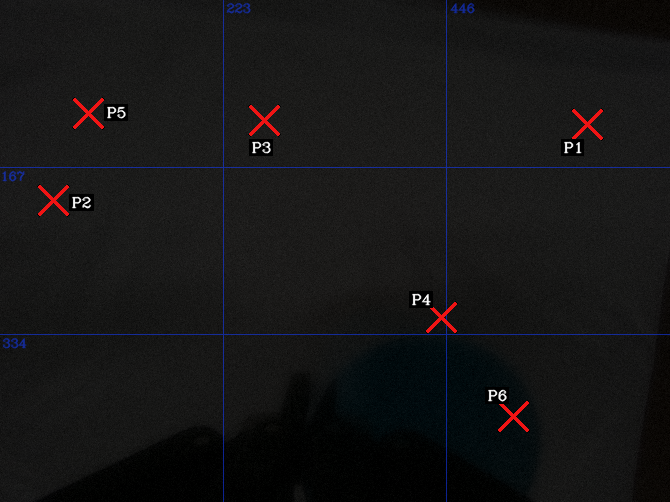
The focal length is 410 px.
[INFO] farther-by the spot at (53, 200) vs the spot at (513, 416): 231 millimeters
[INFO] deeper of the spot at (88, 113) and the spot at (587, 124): The spot at (587, 124)
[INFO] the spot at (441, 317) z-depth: 483 millimeters
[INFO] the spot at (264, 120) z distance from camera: 411 millimeters
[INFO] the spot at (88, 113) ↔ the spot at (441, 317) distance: 426 millimeters
